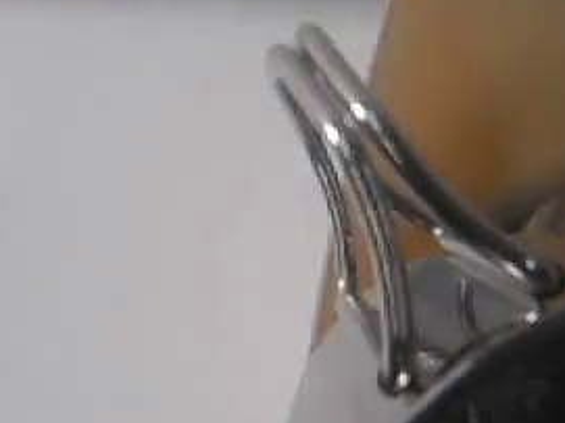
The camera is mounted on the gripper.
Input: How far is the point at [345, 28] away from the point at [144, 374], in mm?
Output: I'd say 234 millimetres.
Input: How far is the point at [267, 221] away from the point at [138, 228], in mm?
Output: I'd say 67 millimetres.
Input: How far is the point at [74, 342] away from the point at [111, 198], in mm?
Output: I'd say 87 millimetres.
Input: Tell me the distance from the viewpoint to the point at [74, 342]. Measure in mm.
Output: The depth is 489 millimetres.
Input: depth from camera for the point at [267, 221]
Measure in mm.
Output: Its depth is about 519 millimetres.
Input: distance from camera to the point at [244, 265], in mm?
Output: 505 millimetres, roughly.
